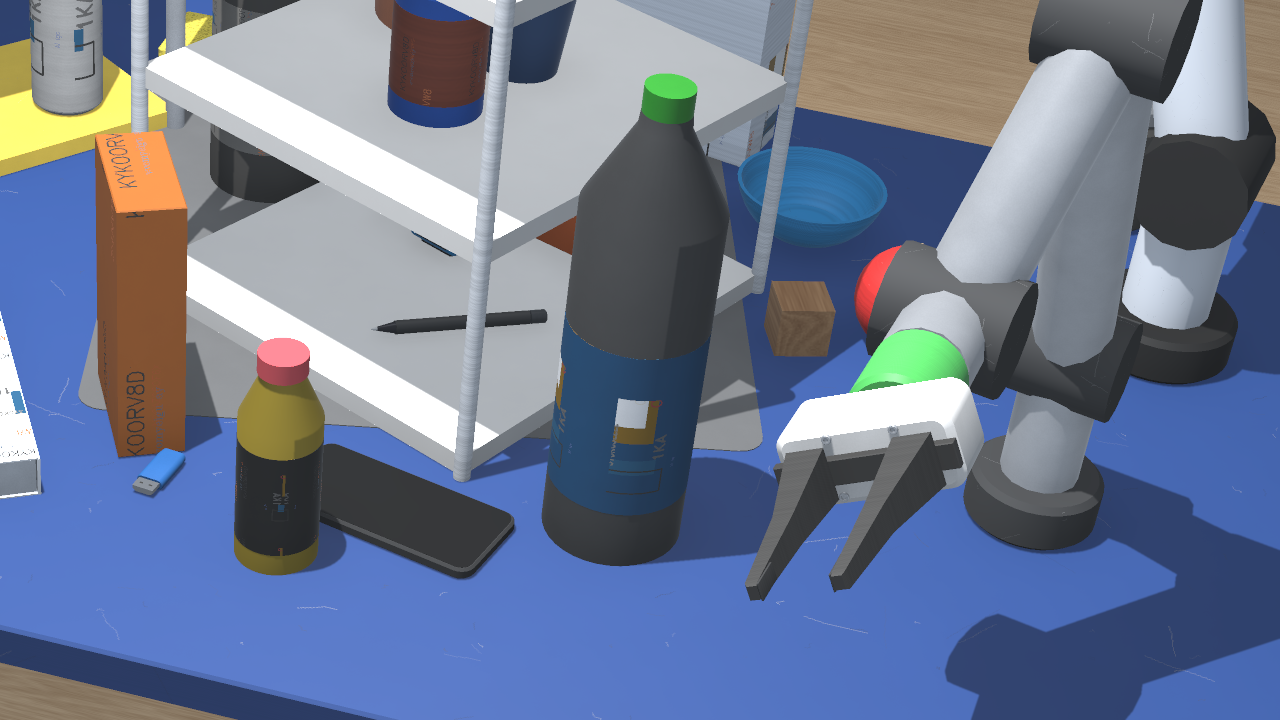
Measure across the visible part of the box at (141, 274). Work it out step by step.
Actual size ≈ 20.2 cm
Edges: (140, 132), (144, 454)
Size in pixels = sqrt((144 - 140)^2 + (454 - 132)^2) = 322 px
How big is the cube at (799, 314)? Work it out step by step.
Actual size ≈ 5.3 cm
Edges: (798, 355), (801, 281)
Size in pixels = sqrt((801 - 798)^2 + (355 - 281)^2) = 74 px
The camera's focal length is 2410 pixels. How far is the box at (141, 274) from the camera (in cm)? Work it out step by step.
Distance = focal length * actual size / size in pixels = 2410 * 20.2 / 322 = 151.2 cm
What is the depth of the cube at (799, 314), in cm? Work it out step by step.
Distance = focal length * actual size / size in pixels = 2410 * 5.3 / 74 = 172.6 cm
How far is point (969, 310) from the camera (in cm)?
125.4
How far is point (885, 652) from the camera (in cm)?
144.8
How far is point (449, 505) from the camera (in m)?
1.503
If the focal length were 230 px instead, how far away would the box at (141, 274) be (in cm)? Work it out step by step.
Distance = focal length * actual size / size in pixels = 230 * 20.2 / 322 = 14.4 cm
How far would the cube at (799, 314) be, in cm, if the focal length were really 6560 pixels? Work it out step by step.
Distance = focal length * actual size / size in pixels = 6560 * 5.3 / 74 = 469.8 cm
